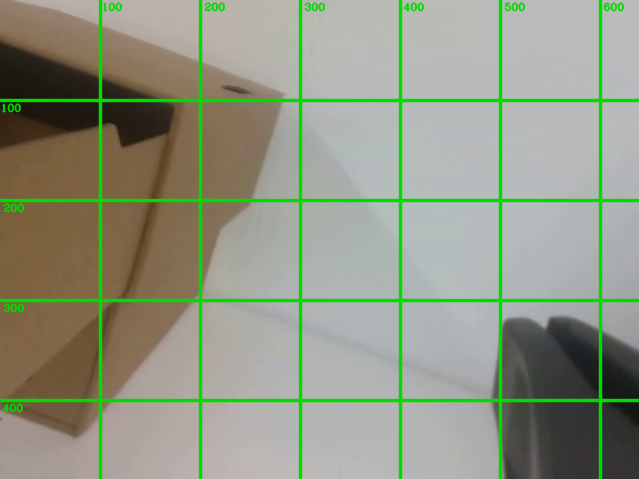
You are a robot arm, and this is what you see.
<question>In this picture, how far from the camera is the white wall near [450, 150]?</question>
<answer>28.1in</answer>
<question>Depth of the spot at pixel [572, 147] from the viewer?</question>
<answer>27.5in</answer>
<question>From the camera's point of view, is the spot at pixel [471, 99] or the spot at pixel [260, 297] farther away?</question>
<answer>The spot at pixel [260, 297]</answer>
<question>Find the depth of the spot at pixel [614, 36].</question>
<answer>25.6in</answer>
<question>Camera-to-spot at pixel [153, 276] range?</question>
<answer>18.8in</answer>
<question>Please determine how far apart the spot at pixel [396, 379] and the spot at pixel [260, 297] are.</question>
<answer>8.3in</answer>
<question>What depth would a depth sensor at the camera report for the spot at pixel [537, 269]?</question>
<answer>29.7in</answer>
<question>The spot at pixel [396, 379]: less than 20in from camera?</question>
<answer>Nope</answer>
